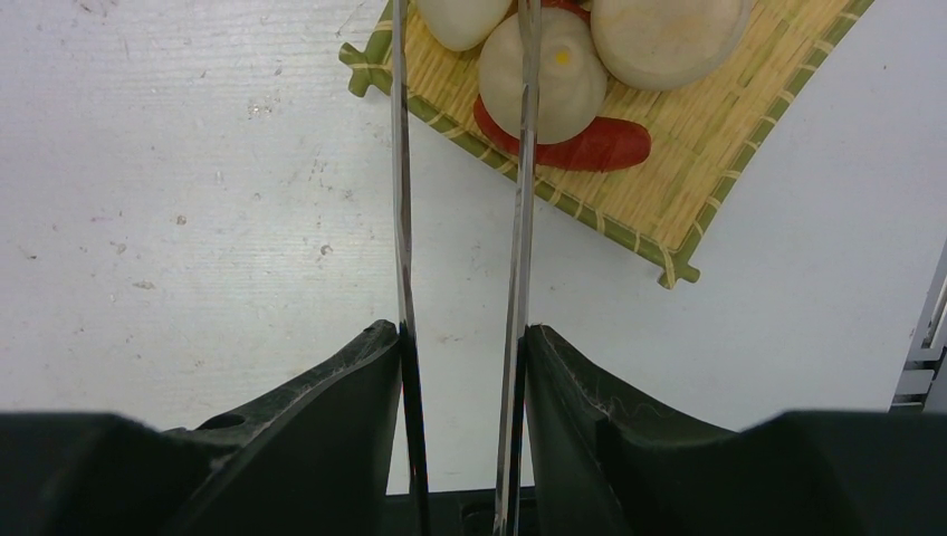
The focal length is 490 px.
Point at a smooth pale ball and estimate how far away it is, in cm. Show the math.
Position in the image: (666, 39)
Opposite edges: (595, 45), (736, 45)
Size in the image = 736 - 595 = 141 px
True size: about 5.3 cm
Distance from the camera = focal length * true size / size in the image = 490 * 5.3 / 141 = 18.4 cm
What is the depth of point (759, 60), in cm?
26.2
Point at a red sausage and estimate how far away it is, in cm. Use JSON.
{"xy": [610, 147], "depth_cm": 24.2}
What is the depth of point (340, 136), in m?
0.258
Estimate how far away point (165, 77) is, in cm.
24.0
